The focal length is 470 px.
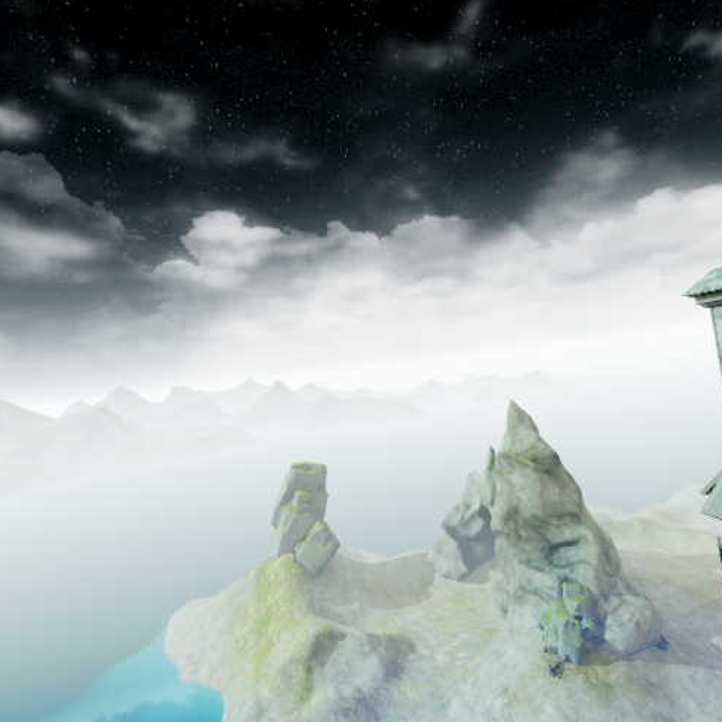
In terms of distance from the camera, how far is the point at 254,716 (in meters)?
57.8

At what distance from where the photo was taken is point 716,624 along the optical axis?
203 ft

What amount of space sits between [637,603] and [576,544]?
29.4 feet

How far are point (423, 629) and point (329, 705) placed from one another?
20.1 metres

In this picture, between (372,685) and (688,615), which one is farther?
(688,615)

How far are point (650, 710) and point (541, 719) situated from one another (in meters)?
11.6

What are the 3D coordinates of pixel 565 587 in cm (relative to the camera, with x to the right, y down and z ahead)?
(2551, 2790, 5877)

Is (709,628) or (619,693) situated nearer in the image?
(619,693)

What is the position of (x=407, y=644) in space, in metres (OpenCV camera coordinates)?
(6.65, 38.58, 66.52)

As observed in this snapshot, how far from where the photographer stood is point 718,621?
62.2 meters

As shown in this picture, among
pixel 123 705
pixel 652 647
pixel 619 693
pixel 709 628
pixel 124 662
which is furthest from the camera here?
pixel 124 662

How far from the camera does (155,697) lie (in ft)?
238

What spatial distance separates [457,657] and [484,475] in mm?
24974

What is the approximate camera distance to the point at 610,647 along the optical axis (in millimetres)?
54313

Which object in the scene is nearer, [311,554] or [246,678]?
[246,678]

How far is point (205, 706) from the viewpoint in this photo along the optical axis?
68445 mm

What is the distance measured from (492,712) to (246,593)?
42.8m

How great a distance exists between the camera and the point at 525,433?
68.5 m

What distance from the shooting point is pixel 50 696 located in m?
83.2

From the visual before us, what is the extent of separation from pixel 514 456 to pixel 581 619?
68.0 feet

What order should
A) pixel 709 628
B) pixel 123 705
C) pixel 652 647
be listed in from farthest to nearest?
pixel 123 705, pixel 709 628, pixel 652 647

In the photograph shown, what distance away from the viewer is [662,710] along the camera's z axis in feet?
164

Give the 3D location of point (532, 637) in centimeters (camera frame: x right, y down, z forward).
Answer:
(2074, 3286, 5723)
